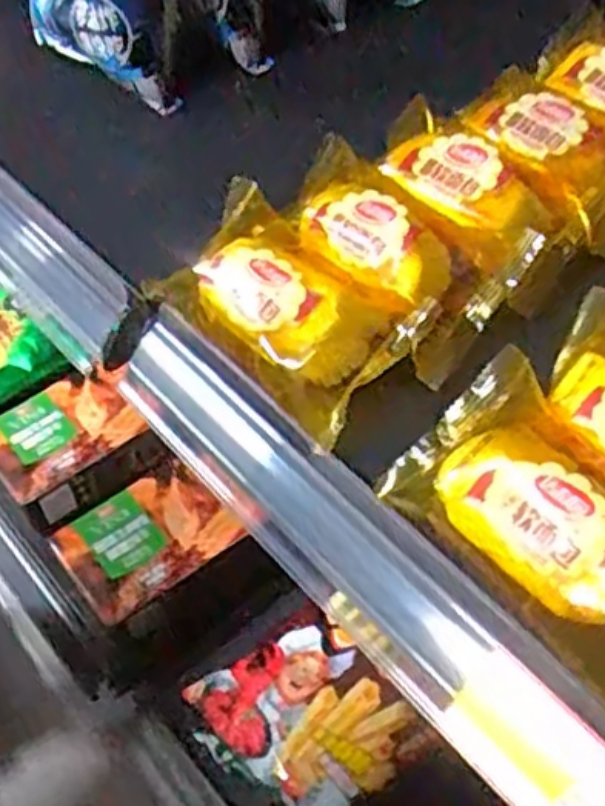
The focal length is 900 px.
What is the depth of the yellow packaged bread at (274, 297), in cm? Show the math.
Opposite edges: (226, 196), (404, 356)
Physical span ≈ 10.2 cm
Apparent span = √((404 - 226)² + (356 - 196)²) = 239 px
Depth = focal length · physical span / apparent span = 900 · 10.2 / 239 = 38.4 cm
